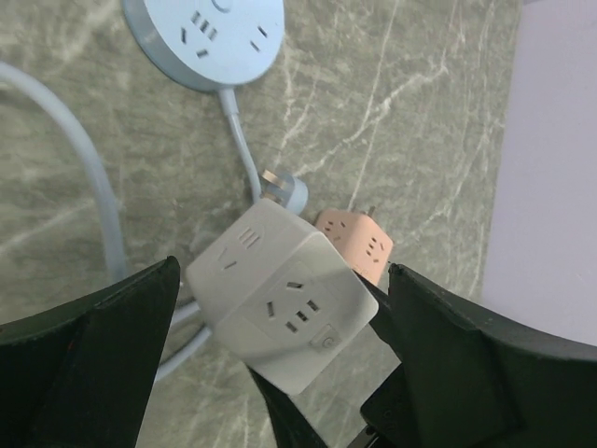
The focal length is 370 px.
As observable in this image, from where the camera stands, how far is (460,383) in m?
0.084

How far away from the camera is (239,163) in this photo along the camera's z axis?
0.278 m

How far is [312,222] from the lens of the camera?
1.118 feet

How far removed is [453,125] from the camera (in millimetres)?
510

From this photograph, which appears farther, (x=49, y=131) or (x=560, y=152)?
(x=560, y=152)

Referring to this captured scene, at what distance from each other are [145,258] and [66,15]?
14.3cm

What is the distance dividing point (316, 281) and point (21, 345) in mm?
104

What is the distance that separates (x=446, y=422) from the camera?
0.092 m

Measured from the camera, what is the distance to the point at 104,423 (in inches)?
3.68

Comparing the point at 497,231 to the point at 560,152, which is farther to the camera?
the point at 497,231

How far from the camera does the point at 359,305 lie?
0.166 meters

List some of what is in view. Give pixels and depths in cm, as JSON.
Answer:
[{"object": "round blue socket", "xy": [201, 33], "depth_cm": 21.4}, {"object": "light-blue plug", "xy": [284, 189], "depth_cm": 27.9}, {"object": "pink cube socket", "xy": [359, 245], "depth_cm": 30.1}]

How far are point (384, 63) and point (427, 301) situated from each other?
0.344m

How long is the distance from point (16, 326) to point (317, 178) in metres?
0.278

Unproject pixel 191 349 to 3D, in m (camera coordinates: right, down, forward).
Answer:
(-0.078, 0.091, 0.270)

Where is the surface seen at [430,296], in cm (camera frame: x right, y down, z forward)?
(3.9, 2.0, 10.6)

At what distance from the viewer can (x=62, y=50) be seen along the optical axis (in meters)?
0.193

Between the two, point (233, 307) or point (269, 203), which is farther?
point (269, 203)
